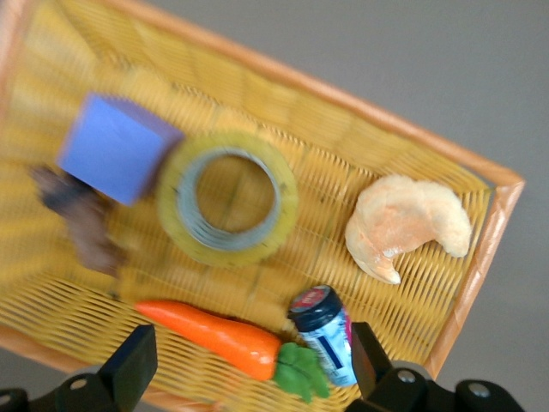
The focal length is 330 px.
How far is the tape at x=228, y=209 from the end effector fingertips in centimeters?
Answer: 16.3
